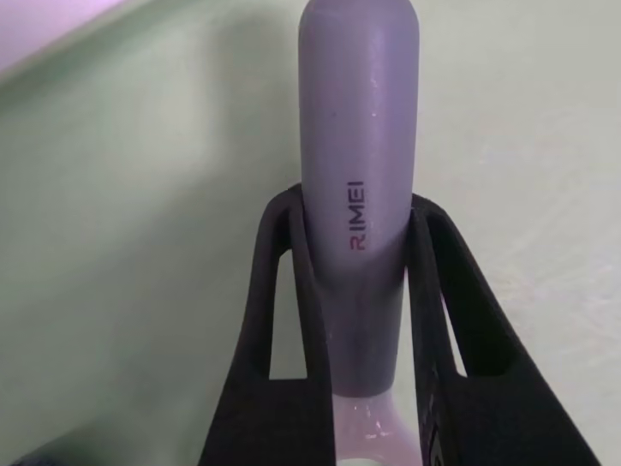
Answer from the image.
Quick one: point (252, 342) or point (59, 273), which is farther out from the camera?
point (59, 273)
Report the point-to-point distance between point (59, 273) and point (287, 98). I need it in cm. Digits only.
8.2
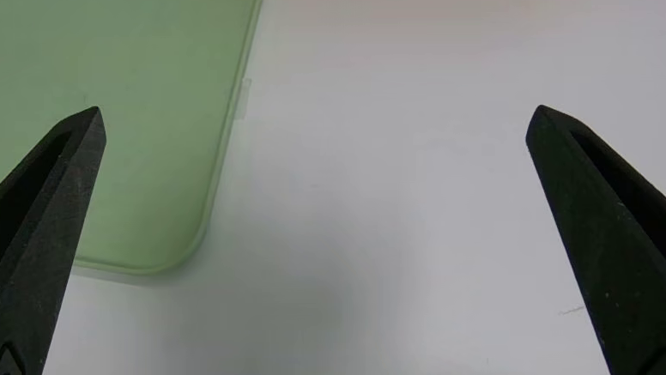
Quick one: point (582, 360) or point (36, 34), which is farther out from the camera?
point (36, 34)
Report the point-to-point distance between point (36, 34) and point (493, 325). I need it in cm. Digits only.
35.8
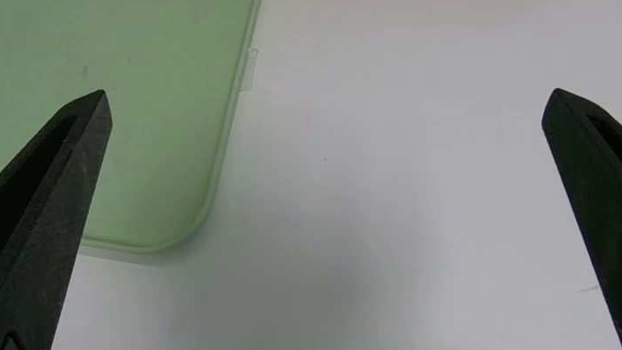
Quick one: point (618, 156) or point (236, 224), which is farther out from the camera?
point (236, 224)
Report the point-to-point distance between point (225, 107) and point (160, 104). I need it in cm. Digits only.
4.2
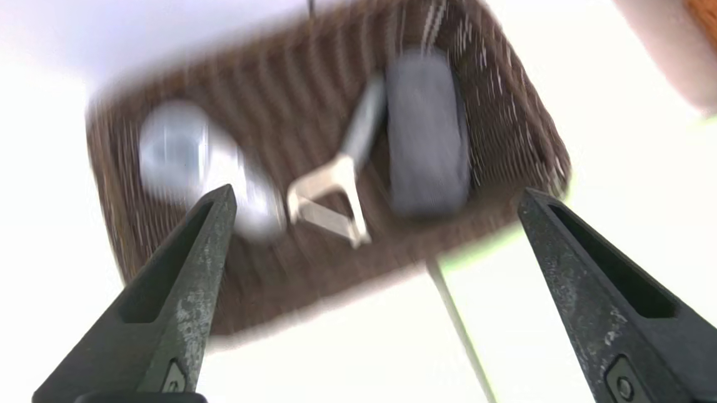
Report the point-to-point distance between point (170, 322) and point (340, 15). I need it in cm. Digits only.
28.5
